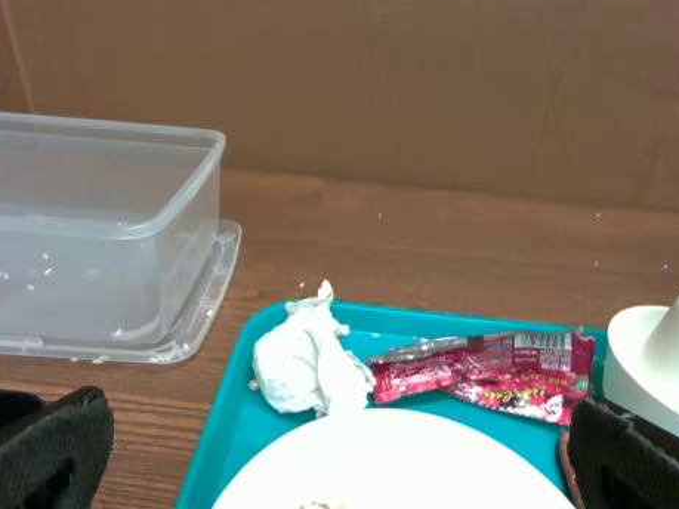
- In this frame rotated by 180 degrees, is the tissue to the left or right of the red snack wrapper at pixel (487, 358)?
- right
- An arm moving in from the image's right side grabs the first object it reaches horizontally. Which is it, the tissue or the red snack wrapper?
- the red snack wrapper
